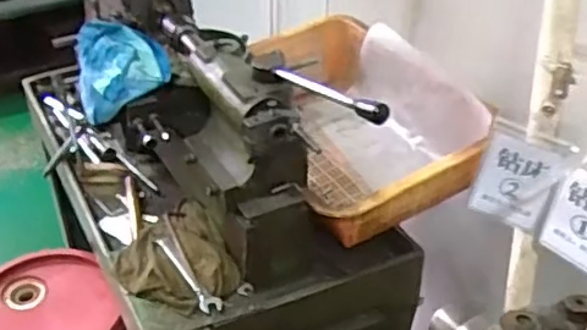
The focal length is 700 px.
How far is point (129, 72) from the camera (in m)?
0.852
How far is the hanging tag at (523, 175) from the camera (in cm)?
61.0
